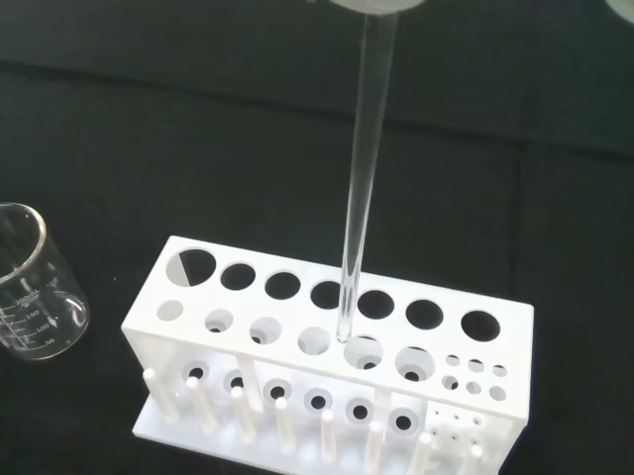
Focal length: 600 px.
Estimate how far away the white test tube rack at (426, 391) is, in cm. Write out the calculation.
True size ≈ 23.0 cm
Opposite edges: (124, 334), (528, 412)
Apparent size = √((528 − 124)² + (412 − 334)²) = 411 px
Distance from the camera = focal length × true size / apparent size = 600 × 23.0 / 411 = 33.6 cm
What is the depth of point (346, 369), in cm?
33.1
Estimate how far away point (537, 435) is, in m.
0.399
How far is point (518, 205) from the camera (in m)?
0.526
